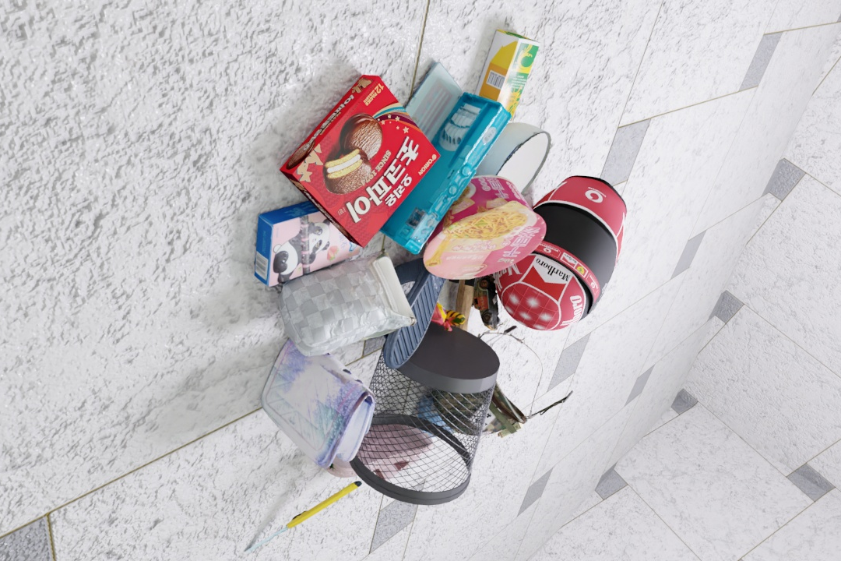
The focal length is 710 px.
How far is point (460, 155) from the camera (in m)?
0.895
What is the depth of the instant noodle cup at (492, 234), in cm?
101.8
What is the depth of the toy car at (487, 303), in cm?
132.2
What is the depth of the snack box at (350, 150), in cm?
85.3
